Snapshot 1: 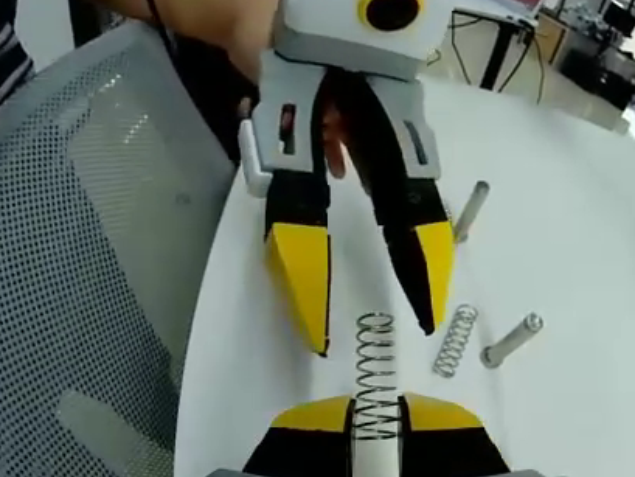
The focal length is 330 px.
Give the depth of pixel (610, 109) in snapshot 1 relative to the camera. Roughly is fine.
Around 271 cm.
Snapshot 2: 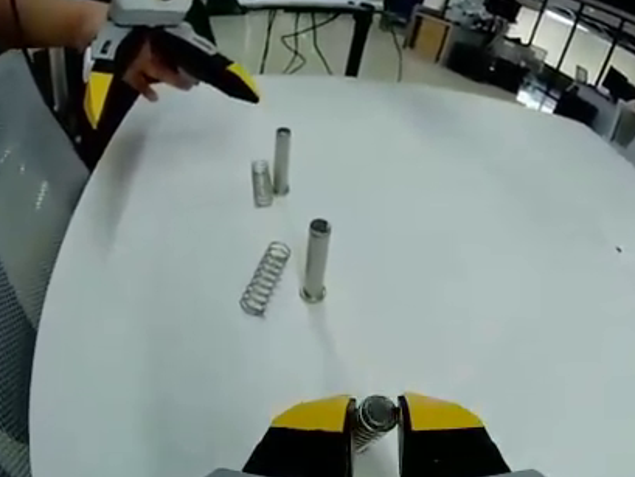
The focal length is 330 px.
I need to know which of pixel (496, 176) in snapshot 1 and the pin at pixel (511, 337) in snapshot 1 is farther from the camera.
Pixel (496, 176) in snapshot 1.
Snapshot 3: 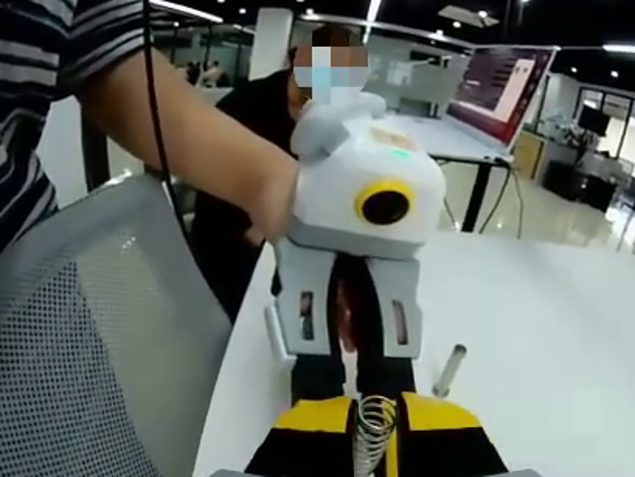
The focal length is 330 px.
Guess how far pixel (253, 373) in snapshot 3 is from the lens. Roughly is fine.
Around 28 cm.
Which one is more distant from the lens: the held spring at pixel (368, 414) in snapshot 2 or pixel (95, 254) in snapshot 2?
Pixel (95, 254) in snapshot 2.
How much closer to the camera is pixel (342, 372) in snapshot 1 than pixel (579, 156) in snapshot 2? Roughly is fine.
32 cm.
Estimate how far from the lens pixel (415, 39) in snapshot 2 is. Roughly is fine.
Around 390 cm.
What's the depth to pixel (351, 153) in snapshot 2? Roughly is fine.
Around 35 cm.
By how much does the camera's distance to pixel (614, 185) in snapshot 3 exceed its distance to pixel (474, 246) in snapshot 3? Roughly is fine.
Around 264 cm.
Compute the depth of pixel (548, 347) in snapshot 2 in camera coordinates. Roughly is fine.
Around 19 cm.
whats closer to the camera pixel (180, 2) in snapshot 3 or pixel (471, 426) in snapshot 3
Pixel (471, 426) in snapshot 3.
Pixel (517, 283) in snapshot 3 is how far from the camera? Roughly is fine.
Around 43 cm.
